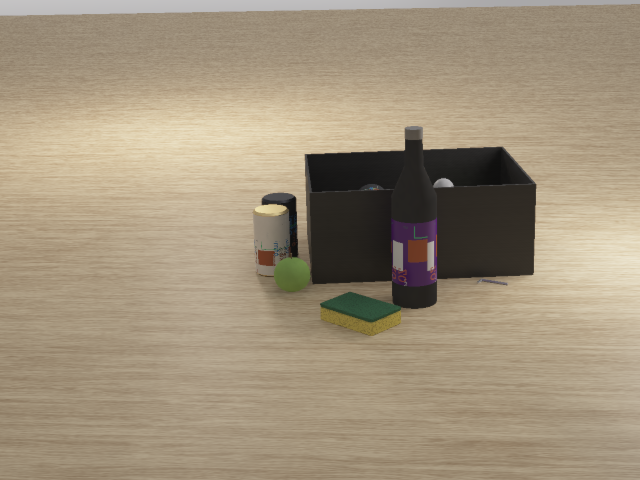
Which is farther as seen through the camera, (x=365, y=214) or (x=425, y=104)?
(x=425, y=104)

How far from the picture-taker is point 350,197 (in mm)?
1981

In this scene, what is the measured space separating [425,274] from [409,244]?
60 mm

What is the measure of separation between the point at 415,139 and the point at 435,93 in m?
2.016

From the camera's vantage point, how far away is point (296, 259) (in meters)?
1.980

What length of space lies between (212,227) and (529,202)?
2.337 feet

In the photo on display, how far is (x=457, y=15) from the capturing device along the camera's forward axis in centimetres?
597.7

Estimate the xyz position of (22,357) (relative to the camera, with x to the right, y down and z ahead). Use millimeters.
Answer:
(-460, 182, 1746)

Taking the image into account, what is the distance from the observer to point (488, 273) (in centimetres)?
203.5

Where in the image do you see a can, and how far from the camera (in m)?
(270, 237), 2.042 m

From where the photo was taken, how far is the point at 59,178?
2829mm

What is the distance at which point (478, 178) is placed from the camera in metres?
2.288

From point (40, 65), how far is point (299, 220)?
262.0cm

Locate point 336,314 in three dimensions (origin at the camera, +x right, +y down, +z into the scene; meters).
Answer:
(0.027, 0.121, 1.828)

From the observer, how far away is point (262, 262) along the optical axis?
206.2 cm

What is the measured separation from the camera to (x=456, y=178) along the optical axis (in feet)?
7.499

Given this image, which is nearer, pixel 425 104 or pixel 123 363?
pixel 123 363

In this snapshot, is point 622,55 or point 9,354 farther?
point 622,55
